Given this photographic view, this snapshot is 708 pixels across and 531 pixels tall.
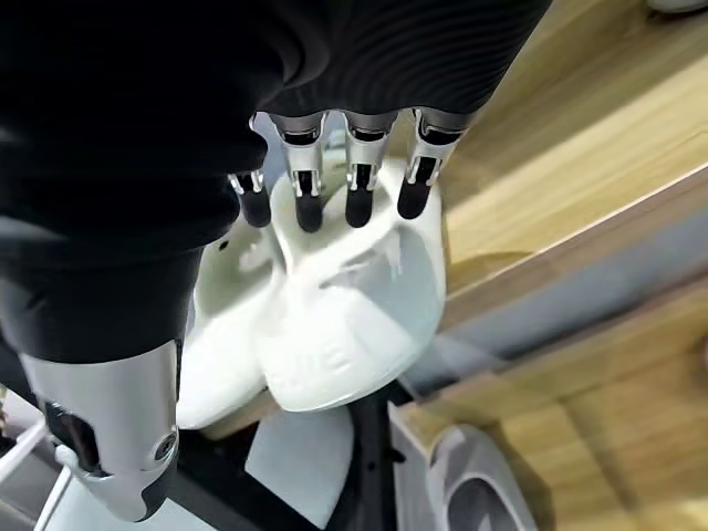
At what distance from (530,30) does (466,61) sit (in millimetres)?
13

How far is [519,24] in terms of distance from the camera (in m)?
0.064

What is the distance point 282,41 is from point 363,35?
18 mm

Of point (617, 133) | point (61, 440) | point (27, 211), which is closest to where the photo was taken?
point (27, 211)

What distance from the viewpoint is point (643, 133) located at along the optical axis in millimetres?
184

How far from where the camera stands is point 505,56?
0.072 meters

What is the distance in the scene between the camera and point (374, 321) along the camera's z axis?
0.176 meters

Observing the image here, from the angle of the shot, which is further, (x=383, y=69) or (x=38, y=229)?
(x=383, y=69)

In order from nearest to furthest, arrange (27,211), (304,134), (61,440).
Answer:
(27,211)
(61,440)
(304,134)

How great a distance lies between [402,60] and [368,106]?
0.015 meters

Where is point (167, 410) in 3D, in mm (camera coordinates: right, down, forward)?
(-36, 27, 75)

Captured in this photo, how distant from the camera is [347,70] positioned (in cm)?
7.0

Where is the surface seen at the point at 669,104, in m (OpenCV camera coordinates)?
(0.174, -0.093, 0.180)

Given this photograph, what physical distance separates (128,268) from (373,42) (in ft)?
0.189

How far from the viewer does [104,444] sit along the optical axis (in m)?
0.069

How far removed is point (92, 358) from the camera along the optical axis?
2.33 inches

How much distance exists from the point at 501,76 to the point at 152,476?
12.2 cm

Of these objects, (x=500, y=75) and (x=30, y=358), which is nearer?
(x=30, y=358)

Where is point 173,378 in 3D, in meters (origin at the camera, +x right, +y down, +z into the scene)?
(-0.034, 0.020, 0.073)

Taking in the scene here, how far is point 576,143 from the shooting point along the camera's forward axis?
0.203 metres

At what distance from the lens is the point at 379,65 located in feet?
0.229

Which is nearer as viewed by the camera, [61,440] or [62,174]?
[62,174]
